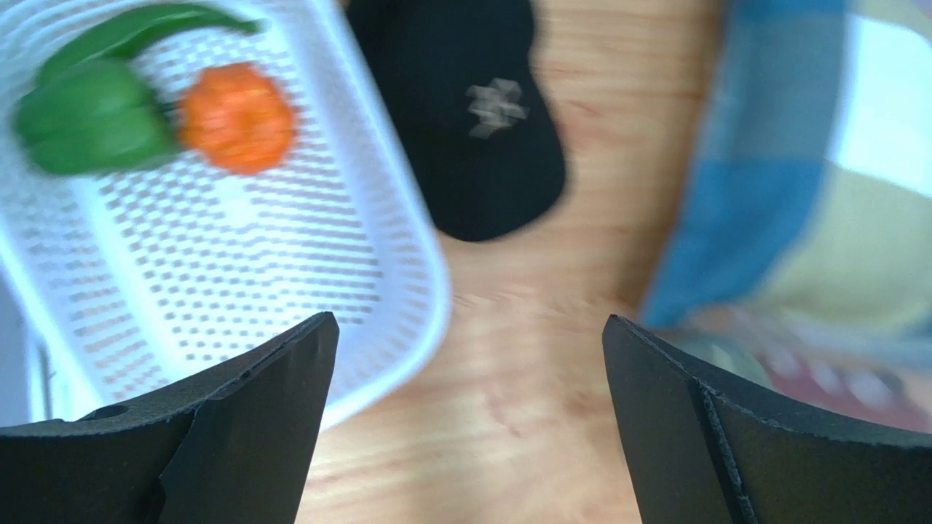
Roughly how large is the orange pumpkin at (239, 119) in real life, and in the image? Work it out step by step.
Real size: about 7.6 cm
Edge pixels: (209, 162), (270, 78)
Apparent size = sqrt((270 - 209)^2 + (162 - 78)^2) = 104 px
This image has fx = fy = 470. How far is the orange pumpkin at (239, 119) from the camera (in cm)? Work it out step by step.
Depth = focal length * real size / apparent size = 470 * 7.6 / 104 = 34.3 cm
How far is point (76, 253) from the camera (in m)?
0.332
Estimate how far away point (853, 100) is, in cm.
39.3
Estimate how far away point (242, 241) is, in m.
0.388
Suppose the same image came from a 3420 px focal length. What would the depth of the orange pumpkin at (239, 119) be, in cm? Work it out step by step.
Depth = focal length * real size / apparent size = 3420 * 7.6 / 104 = 249.9 cm
